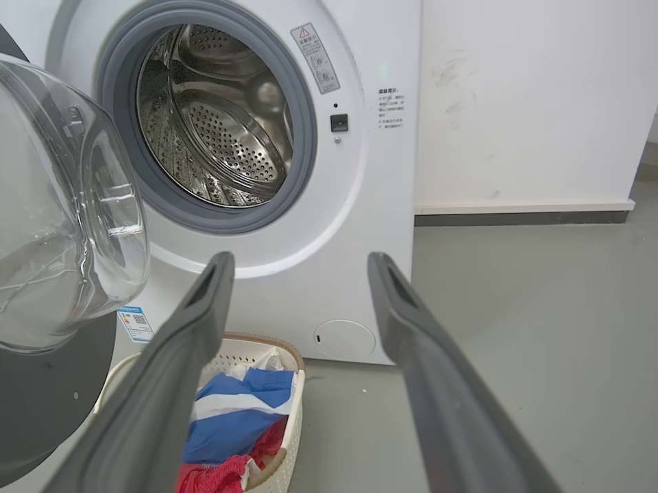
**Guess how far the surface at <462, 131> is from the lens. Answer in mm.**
It's roughly 984 mm from the lens.

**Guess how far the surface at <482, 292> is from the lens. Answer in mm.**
It's roughly 864 mm from the lens.

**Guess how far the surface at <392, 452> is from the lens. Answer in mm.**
It's roughly 556 mm from the lens.

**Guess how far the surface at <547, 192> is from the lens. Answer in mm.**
It's roughly 1038 mm from the lens.

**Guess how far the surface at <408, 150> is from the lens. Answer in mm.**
It's roughly 433 mm from the lens.

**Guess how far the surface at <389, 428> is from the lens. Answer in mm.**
It's roughly 591 mm from the lens.

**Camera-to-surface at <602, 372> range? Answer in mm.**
Approximately 650 mm.

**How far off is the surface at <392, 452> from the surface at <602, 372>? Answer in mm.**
It's about 421 mm.

